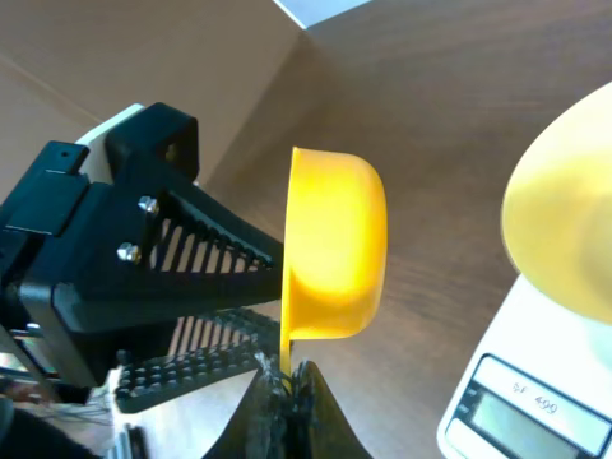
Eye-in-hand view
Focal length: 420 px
Please report the distance between the lens and the spot at pixel <242, 310>. (in meters) Reply in plain English. -> The camera is separated from the spot at pixel <242, 310> by 0.200 m.
Estimate how far from the lens the spot at pixel <329, 353> is. (in meters) Reply in plain English. -> The estimated depth of the spot at pixel <329, 353> from the camera is 0.357 m.
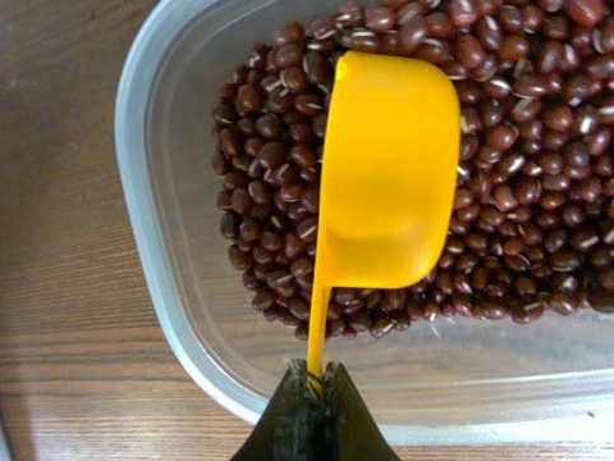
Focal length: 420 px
Please report the distance between the lens and the spot at pixel <569, 336>. (in meters) Reply in plain English. -> The camera is separated from the spot at pixel <569, 336> by 0.143 m.
Estimate how far from the lens the spot at pixel <154, 63> is. (in meters) Reply in plain English. -> The estimated depth of the spot at pixel <154, 63> from the camera is 0.106 m.
